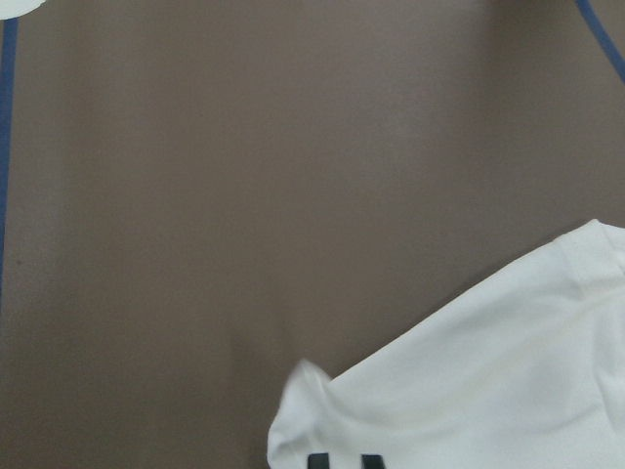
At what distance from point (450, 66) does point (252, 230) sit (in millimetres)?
173

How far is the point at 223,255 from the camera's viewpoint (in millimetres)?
246

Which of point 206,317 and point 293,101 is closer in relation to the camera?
point 206,317

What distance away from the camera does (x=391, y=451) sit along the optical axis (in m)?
0.204

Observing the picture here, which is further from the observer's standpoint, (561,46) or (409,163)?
(561,46)

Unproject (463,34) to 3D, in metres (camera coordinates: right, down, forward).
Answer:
(0.104, -0.140, 0.313)

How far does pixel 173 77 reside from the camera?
0.298 m

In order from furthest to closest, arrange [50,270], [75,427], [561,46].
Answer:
[561,46]
[50,270]
[75,427]

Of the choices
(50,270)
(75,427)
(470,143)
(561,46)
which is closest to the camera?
(75,427)

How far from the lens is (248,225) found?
0.253m

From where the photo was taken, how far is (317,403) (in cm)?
21.4

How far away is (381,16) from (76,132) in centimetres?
21.8

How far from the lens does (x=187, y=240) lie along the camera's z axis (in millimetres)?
250

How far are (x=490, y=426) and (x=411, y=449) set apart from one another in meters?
0.039

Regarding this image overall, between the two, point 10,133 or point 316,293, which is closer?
point 316,293

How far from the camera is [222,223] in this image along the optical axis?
254mm

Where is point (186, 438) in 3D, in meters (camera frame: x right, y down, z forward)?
(-0.058, 0.092, 0.208)

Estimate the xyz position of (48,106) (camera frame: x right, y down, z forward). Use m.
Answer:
(-0.168, -0.083, 0.288)

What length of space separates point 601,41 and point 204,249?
301 mm

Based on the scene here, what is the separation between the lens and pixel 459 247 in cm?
24.8

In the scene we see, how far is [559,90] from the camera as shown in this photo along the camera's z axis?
0.963ft

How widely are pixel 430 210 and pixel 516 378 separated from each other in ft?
0.318

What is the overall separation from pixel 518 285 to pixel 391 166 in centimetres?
9.6
